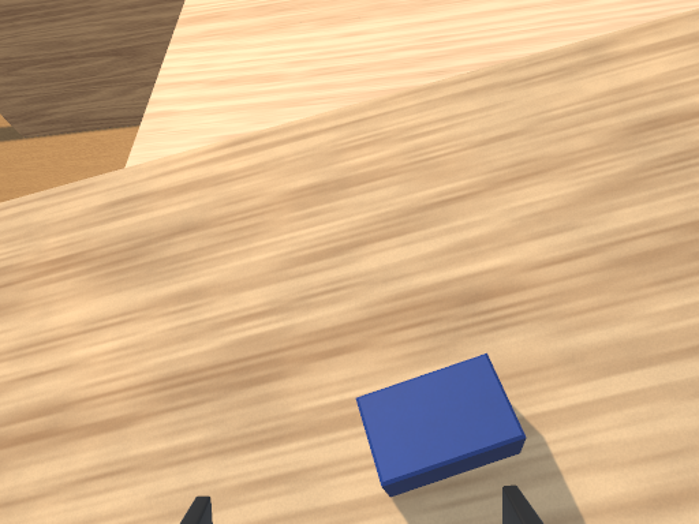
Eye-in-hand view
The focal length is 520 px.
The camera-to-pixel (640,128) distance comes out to 23.9 cm.
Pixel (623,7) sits 28.4 cm from the camera.
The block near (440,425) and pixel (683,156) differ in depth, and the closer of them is the block near (440,425).
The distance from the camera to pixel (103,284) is 25.0 cm.
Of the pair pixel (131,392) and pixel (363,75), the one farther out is pixel (363,75).
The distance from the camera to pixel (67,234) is 27.2 cm.
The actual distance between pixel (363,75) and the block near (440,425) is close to 20.5 cm.
